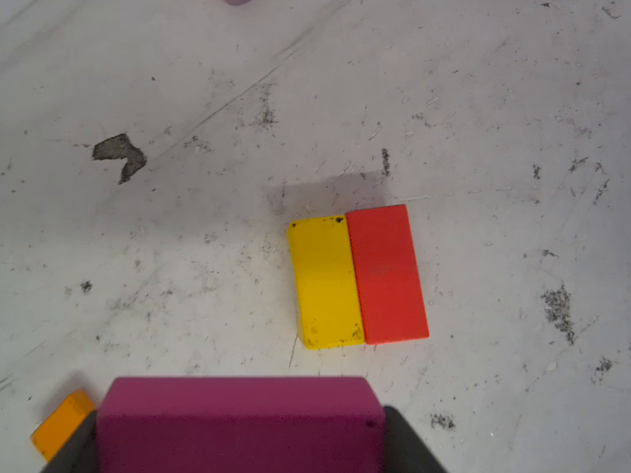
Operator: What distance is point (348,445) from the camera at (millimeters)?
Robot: 91 millimetres.
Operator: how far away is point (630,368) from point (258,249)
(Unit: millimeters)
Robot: 203 millimetres.
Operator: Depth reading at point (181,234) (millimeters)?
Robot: 220 millimetres.
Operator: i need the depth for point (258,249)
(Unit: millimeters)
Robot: 226 millimetres.
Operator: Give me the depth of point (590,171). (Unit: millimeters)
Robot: 257 millimetres.
